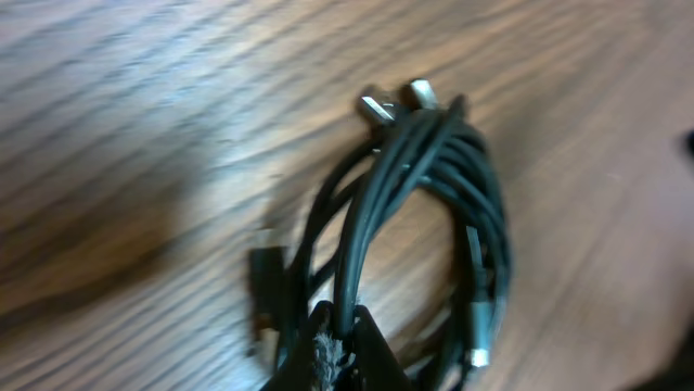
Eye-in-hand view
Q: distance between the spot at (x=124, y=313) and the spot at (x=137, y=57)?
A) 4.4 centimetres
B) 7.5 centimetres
B

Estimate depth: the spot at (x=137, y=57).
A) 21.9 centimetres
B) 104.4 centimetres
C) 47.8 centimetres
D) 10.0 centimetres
D

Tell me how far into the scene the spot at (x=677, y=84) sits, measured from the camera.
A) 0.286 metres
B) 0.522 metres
A

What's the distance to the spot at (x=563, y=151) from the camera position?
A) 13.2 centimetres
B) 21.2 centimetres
B

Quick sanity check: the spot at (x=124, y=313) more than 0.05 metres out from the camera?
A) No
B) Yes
B

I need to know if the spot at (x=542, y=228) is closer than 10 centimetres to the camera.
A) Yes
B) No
B

